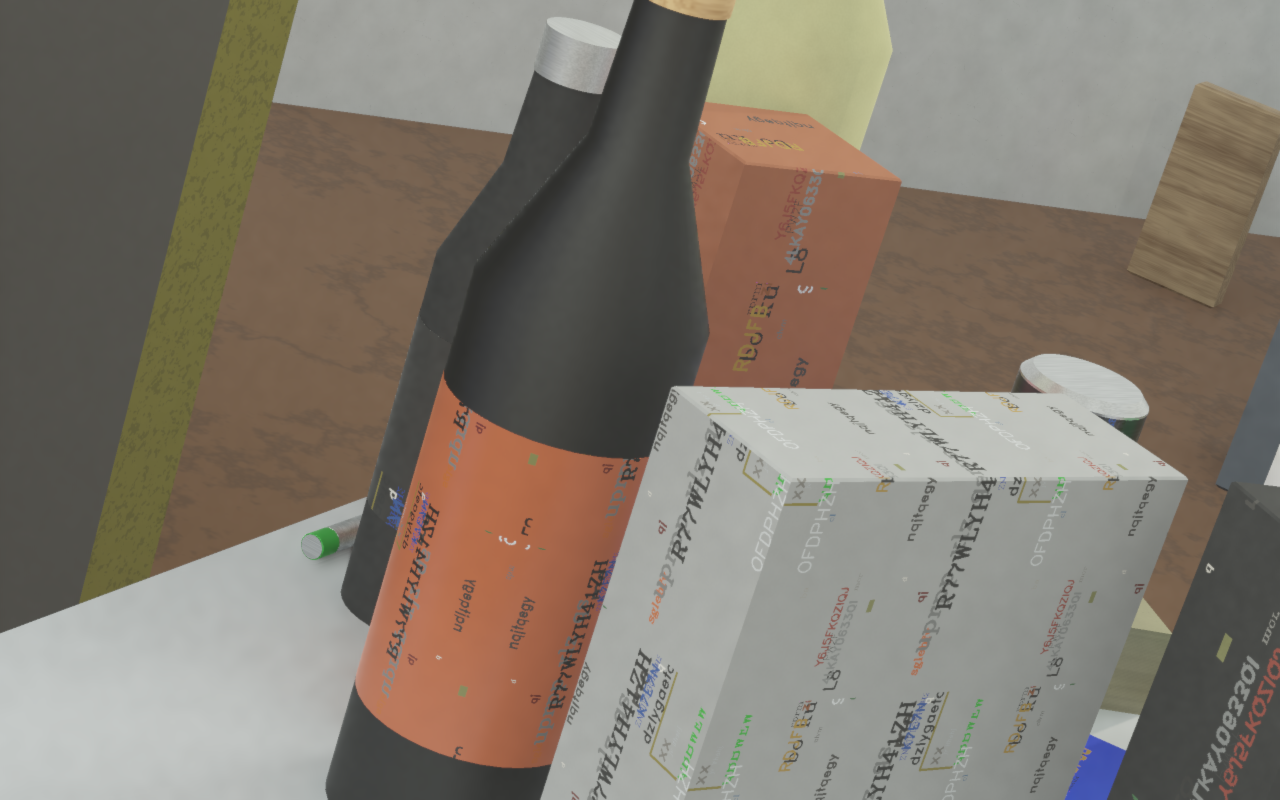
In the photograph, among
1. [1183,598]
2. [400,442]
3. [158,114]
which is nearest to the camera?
[400,442]

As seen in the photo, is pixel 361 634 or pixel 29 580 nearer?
pixel 361 634

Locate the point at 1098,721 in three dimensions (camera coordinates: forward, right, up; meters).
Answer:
(1.227, 0.185, -0.130)

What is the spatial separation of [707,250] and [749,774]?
0.26 m

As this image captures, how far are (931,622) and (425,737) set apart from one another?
17.7 centimetres

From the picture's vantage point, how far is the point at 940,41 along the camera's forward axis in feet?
14.56

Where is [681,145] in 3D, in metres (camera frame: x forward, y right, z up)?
(0.911, 0.012, 0.076)

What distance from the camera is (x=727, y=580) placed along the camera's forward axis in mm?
833

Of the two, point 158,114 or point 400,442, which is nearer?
point 400,442

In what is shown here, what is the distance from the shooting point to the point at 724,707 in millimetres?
839

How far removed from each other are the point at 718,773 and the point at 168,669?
0.867 feet

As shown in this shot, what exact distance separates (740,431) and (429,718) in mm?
176

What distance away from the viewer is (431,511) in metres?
0.94

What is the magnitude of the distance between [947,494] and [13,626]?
84.7cm

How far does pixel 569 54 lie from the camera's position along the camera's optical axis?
41.32 inches

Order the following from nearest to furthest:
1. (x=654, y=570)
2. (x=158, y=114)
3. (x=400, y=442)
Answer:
(x=654, y=570) → (x=400, y=442) → (x=158, y=114)

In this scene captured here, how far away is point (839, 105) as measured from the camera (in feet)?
3.75

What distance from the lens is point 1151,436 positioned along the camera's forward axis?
377.2cm

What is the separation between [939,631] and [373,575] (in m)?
0.30

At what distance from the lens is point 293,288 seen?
3375 mm

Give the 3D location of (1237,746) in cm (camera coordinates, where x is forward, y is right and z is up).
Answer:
(89.0, 17.5, -10.2)

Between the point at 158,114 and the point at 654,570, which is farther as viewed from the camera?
the point at 158,114

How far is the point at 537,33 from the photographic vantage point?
4.13m
